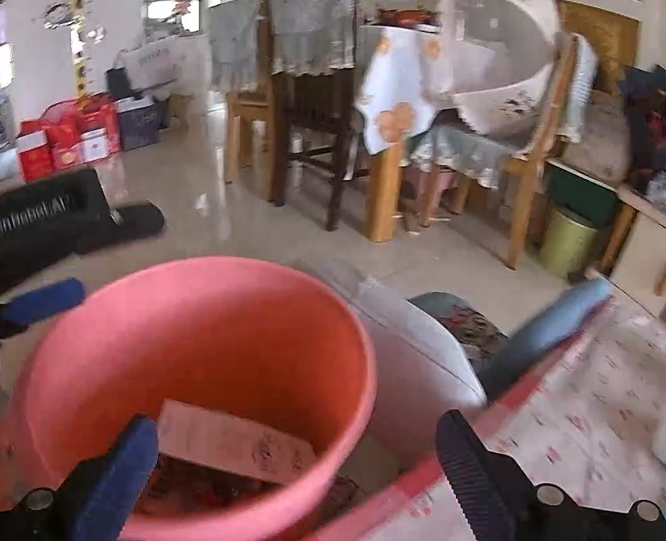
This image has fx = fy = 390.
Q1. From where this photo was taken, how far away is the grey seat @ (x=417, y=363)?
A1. 28.7cm.

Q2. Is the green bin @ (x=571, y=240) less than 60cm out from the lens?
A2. Nope.

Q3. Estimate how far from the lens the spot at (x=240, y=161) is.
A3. 203.5cm.

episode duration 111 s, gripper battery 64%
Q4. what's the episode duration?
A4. 111 s

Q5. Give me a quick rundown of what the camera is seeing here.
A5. A gripper is over a pink bucket with a light-coloured box in it, beside a table with a patterned cover, with a dining table, chairs and red bags further back in the room.

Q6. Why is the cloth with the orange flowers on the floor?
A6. It isn't on the floor, it's draped over the table at the back.

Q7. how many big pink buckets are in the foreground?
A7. just one

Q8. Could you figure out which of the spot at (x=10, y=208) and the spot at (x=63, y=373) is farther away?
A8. The spot at (x=63, y=373).

